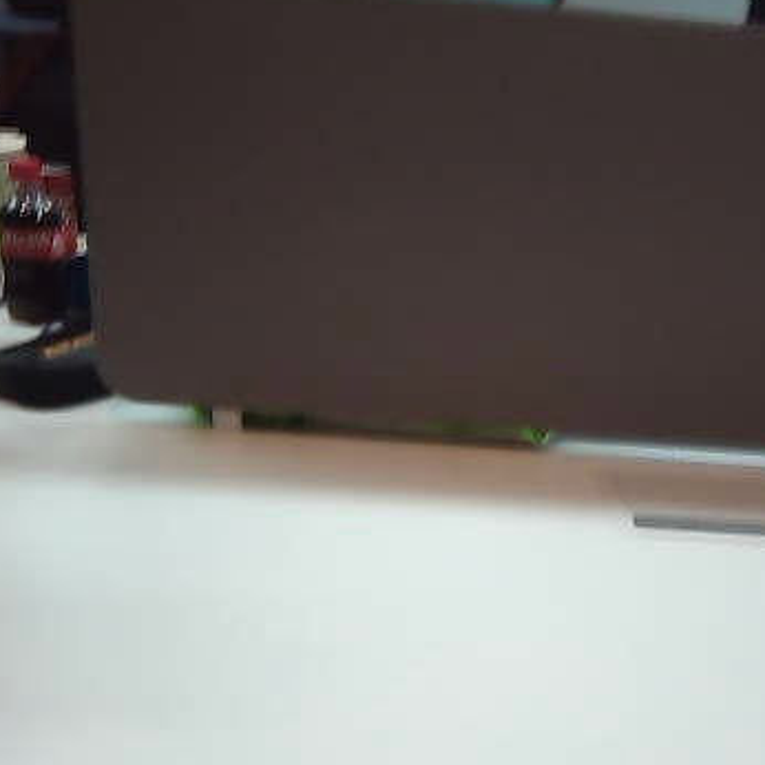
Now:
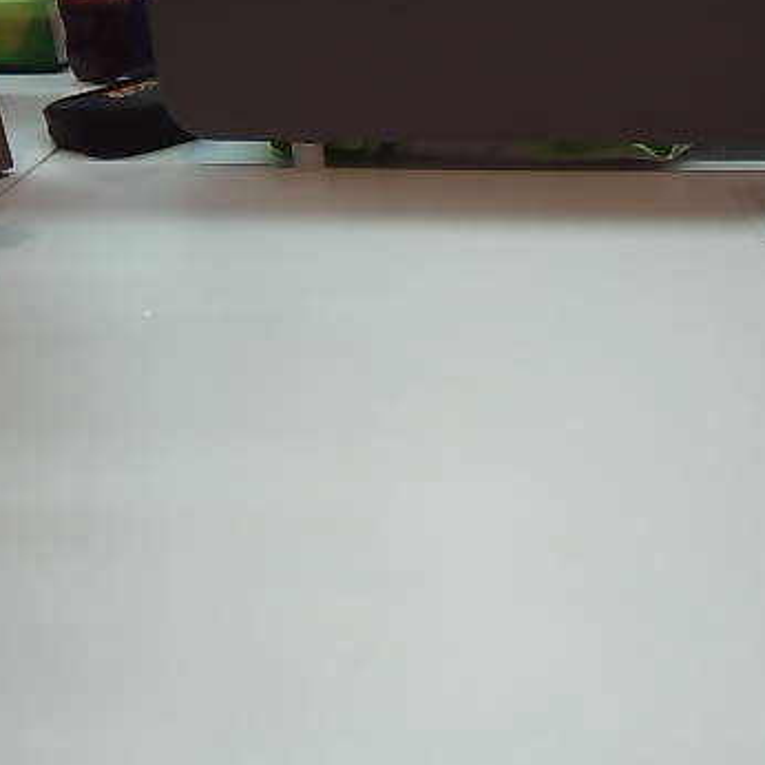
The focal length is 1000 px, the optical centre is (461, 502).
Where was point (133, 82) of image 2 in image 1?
[67, 336]
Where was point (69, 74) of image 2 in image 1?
[3, 311]
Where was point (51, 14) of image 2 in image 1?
out of view
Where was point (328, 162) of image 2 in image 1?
[244, 426]
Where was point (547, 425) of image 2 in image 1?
[426, 714]
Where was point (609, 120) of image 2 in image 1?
[492, 411]
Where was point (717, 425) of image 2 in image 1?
[570, 719]
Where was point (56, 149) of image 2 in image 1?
out of view
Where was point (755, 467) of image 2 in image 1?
[599, 763]
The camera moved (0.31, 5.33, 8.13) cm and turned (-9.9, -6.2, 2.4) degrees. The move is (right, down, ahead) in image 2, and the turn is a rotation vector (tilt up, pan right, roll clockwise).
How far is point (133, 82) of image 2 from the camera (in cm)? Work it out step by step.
In image 1: (67, 336)
Lens distortion: small
With the camera's turn undone = (67, 336) rotated by (9.9, 6.2, -2.4) degrees = (164, 176)
Parallax in y = 176 − 82 = 94 px
Pixels from centre = 176 − 502 = -326 px
Depth = (focal length × move down − pixels from centre × move ahead) / parallax = (1000 × 5.33 − (-326) × 8.13) / 94 = (5330 − (-2650.38)) / 94 = 7980.38 / 94 = 84.9 cm
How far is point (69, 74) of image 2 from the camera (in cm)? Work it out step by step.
In image 1: (3, 311)
Lens distortion: small
With the camera's turn undone = (3, 311) rotated by (9.9, 6.2, -2.4) degrees = (99, 154)
Parallax in y = 154 − 74 = 80 px
Pixels from centre = 154 − 502 = -348 px
Depth = (focal length × move down − pixels from centre × move ahead) / parallax = (1000 × 5.33 − (-348) × 8.13) / 80 = (5330 − (-2829.24)) / 80 = 8159.24 / 80 = 102.0 cm
